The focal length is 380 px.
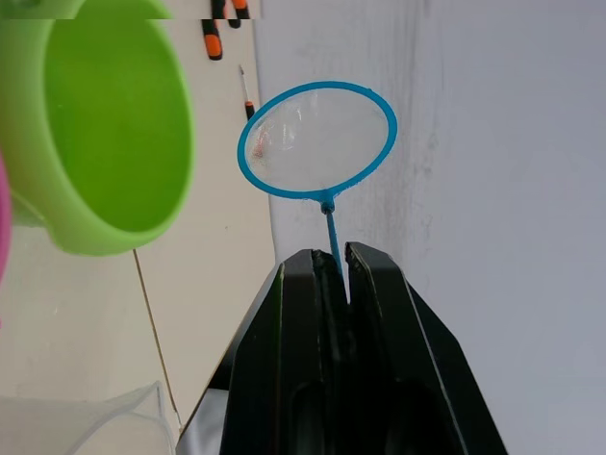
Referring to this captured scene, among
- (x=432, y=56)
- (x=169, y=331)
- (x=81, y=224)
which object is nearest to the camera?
(x=81, y=224)

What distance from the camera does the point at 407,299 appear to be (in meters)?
0.068

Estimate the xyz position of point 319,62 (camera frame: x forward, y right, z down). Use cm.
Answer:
(63.9, 2.9, -28.2)

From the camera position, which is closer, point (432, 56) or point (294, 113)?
point (294, 113)

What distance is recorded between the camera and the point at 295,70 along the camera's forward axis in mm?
650

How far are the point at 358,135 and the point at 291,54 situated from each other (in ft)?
1.726

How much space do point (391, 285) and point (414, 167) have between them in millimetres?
634

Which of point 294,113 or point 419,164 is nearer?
point 294,113

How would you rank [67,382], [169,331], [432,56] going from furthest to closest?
1. [432,56]
2. [169,331]
3. [67,382]

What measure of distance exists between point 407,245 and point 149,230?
2.010ft

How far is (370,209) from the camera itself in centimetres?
72.1

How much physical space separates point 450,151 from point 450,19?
20.1 cm

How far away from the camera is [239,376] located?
6.1cm

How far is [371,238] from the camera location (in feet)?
2.410

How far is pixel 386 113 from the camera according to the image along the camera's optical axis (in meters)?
0.180

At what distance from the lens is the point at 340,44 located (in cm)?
62.3

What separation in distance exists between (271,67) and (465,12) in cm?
31.6

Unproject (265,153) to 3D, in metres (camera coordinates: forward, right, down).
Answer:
(0.186, -0.019, -0.036)

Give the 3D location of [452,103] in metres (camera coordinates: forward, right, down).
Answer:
(0.604, 0.242, -0.201)

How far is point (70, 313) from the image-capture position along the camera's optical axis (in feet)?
0.837

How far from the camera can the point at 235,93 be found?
1.833 ft
